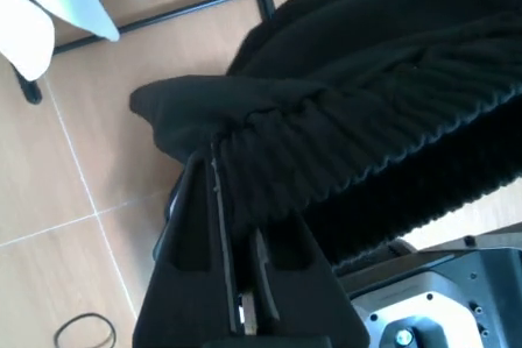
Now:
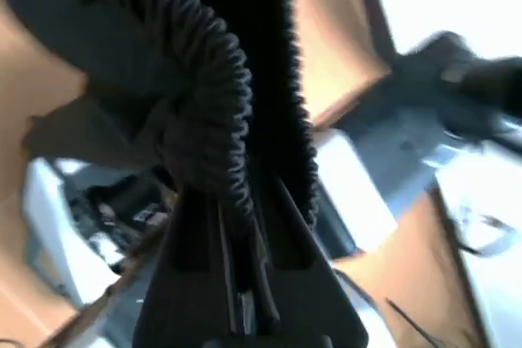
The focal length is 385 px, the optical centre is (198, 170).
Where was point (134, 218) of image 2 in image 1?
hidden
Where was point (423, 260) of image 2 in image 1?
out of view
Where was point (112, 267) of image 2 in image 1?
hidden
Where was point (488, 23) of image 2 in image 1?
out of view
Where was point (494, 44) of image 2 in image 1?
out of view
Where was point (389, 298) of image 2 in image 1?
out of view
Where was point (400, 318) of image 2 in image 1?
out of view
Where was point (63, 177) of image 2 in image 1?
hidden
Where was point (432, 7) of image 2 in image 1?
out of view
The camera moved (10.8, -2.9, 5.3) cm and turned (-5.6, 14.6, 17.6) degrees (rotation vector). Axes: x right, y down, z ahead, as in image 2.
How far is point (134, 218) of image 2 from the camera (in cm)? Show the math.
Same point in image 1: hidden, so can't triangulate
Estimated depth ≈ 100.6 cm
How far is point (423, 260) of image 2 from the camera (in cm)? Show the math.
Same point in image 1: out of view, so can't triangulate
Estimated depth ≈ 210.5 cm
